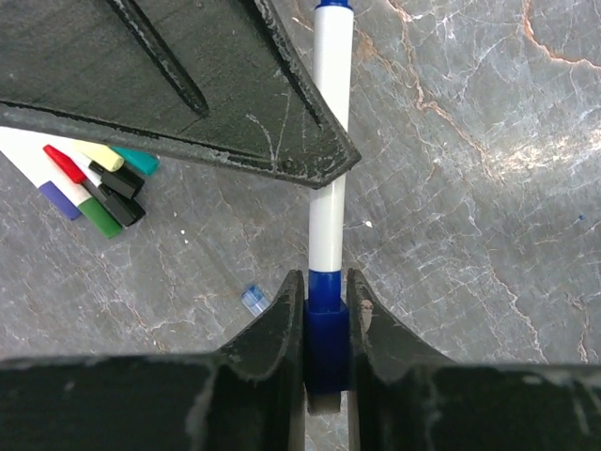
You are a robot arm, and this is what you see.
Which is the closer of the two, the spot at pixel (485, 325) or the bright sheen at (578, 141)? bright sheen at (578, 141)
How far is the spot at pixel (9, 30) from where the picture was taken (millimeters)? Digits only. 75
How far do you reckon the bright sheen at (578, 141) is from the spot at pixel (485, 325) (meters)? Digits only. 0.130
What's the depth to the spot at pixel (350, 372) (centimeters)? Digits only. 10.2
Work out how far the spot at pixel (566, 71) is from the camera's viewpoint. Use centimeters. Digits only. 21.0
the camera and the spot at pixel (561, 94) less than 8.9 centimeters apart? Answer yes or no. No
